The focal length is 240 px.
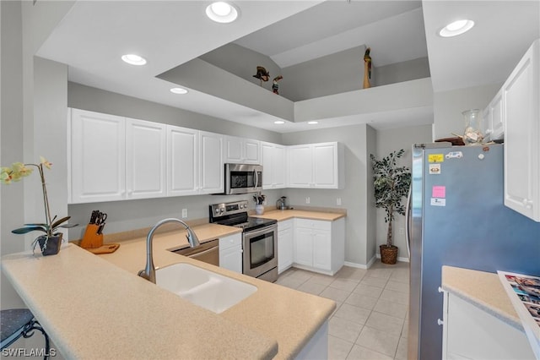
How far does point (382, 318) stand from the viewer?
2732 millimetres

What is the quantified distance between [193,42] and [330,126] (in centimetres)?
319

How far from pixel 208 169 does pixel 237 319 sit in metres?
2.24

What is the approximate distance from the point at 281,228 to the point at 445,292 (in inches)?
96.2

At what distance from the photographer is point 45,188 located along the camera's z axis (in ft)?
5.23

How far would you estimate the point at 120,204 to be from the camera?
8.40ft

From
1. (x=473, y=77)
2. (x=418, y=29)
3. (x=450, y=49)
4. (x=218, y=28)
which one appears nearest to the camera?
(x=218, y=28)

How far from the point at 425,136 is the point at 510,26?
116 inches

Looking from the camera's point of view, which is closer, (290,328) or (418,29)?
(290,328)

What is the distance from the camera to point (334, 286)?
3.53 meters

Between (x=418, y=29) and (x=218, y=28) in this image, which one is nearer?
(x=218, y=28)

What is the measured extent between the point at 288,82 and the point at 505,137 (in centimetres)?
396

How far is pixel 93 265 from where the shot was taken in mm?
1322

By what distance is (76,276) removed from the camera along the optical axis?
118 centimetres

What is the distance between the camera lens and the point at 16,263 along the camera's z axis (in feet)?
4.54

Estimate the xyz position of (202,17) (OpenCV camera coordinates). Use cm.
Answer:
(-38, -91, 137)

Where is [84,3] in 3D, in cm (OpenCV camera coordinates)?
(-95, -91, 126)

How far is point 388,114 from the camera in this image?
353 centimetres

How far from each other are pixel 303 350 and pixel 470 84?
9.66 ft

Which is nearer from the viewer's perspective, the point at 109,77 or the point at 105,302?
the point at 105,302

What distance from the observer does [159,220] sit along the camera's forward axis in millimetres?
2887

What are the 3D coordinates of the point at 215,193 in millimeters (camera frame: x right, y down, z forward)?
(-714, 172, 3211)

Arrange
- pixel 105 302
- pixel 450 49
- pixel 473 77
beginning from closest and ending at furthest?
pixel 105 302, pixel 450 49, pixel 473 77
